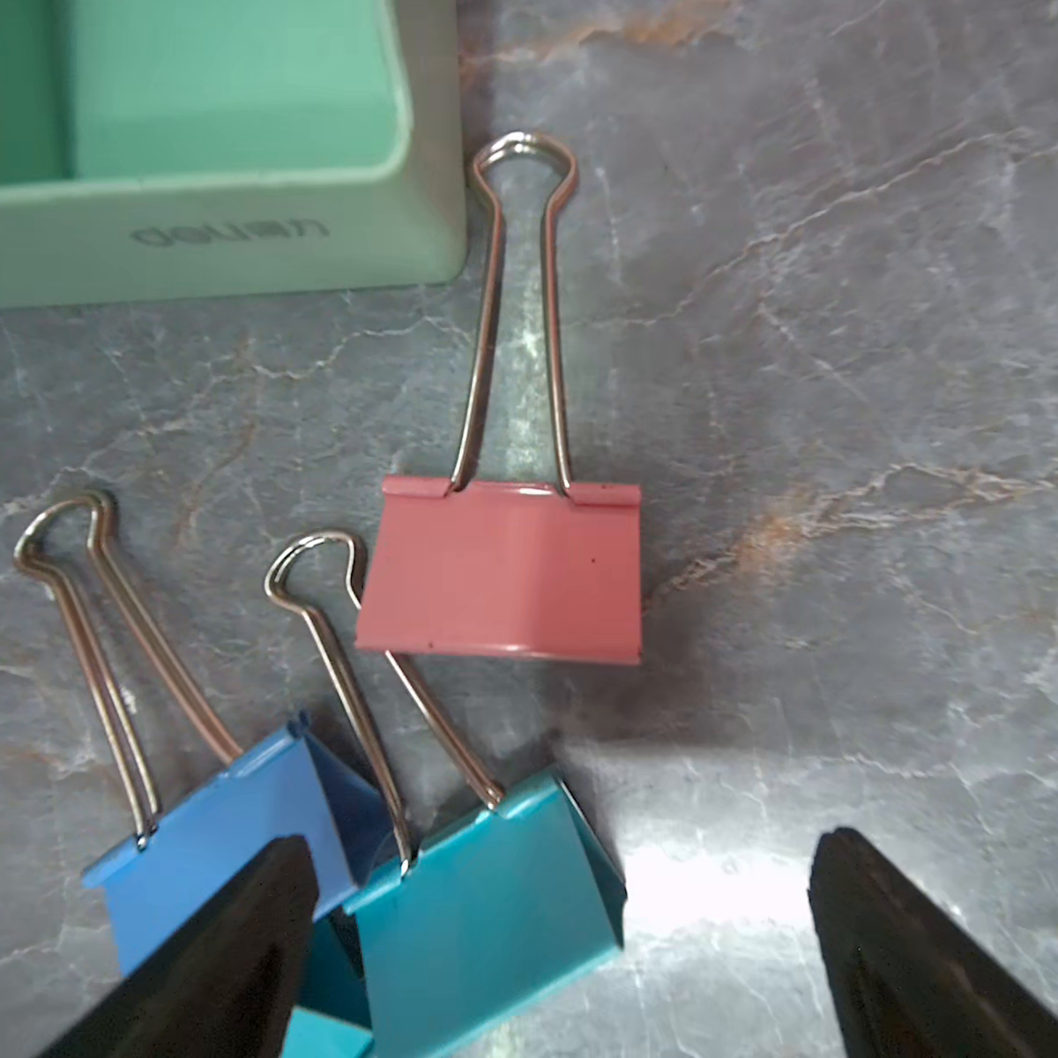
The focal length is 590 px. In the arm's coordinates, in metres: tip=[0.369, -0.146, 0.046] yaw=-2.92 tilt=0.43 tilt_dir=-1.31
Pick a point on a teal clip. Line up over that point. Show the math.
Teal clip: pixel (484, 906)
Where the gripper would land: (566, 783)
Gap right in the image ≈ -0.017 m
Gap up in the image ≈ -0.021 m
Image right, in the arm's axes = (cos(yaw), sin(yaw)) = (cos(-2.92), sin(-2.92)) = (-0.976, -0.220)
Image up, in the arm's axes = (-sin(yaw), cos(yaw)) = (0.220, -0.976)
Move = gap right × image right + gap up × image up = -0.017 × (-0.976, -0.220) + (-0.021) × (0.220, -0.976) = (0.012, 0.024) m
Goal = tip + move = (0.369, -0.146) + (0.012, 0.024) = (0.381, -0.122) m
Distance to move = √(0.012² + 0.024²) = 0.027 m
Lined up before moving (within 0.02 m)? 0.027 ≥ 0.02, so no
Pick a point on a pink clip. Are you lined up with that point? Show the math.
Pink clip: pixel (502, 568)
Where the gripper would land: (566, 783)
Gap right in the image ≈ -0.012 m
Gap up in the image ≈ 0.043 m
Image right, in the arm's axes = (cos(yaw), sin(yaw)) = (cos(-2.92), sin(-2.92)) = (-0.976, -0.220)
Image up, in the arm's axes = (-sin(yaw), cos(yaw)) = (0.220, -0.976)
Move = gap right × image right + gap up × image up = -0.012 × (-0.976, -0.220) + 0.043 × (0.220, -0.976) = (0.021, -0.039) m
Goal = tip + move = (0.369, -0.146) + (0.021, -0.039) = (0.390, -0.185) m
Distance to move = √(0.021² + (-0.039)²) = 0.044 m
Lined up (within 0.02 m)? 0.044 ≥ 0.02, so no
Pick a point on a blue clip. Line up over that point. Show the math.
Blue clip: pixel (235, 805)
Where the gripper would land: (566, 783)
Gap right in the image ≈ -0.064 m
Gap up in the image ≈ -0.001 m
Image right, in the arm's axes = (cos(yaw), sin(yaw)) = (cos(-2.92), sin(-2.92)) = (-0.976, -0.220)
Image up, in the arm's axes = (-sin(yaw), cos(yaw)) = (0.220, -0.976)
Move = gap right × image right + gap up × image up = -0.064 × (-0.976, -0.220) + (-0.001) × (0.220, -0.976) = (0.062, 0.015) m
Goal = tip + move = (0.369, -0.146) + (0.062, 0.015) = (0.431, -0.131) m
Distance to move = √(0.062² + 0.015²) = 0.064 m
Lined up before moving (within 0.02 m)? 0.064 ≥ 0.02, so no
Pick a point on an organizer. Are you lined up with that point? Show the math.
Organizer: pixel (89, 247)
Where the gripper would land: (566, 783)
Gap right in the image ≈ -0.078 m
Gap up in the image ≈ 0.094 m
Image right, in the arm's axes = (cos(yaw), sin(yaw)) = (cos(-2.92), sin(-2.92)) = (-0.976, -0.220)
Image up, in the arm's axes = (-sin(yaw), cos(yaw)) = (0.220, -0.976)
Move = gap right × image right + gap up × image up = -0.078 × (-0.976, -0.220) + 0.094 × (0.220, -0.976) = (0.097, -0.075) m
Goal = tip + move = (0.369, -0.146) + (0.097, -0.075) = (0.466, -0.221) m
Distance to move = √(0.097² + (-0.075)²) = 0.123 m
Lined up (within 0.02 m)? 0.123 ≥ 0.02, so no
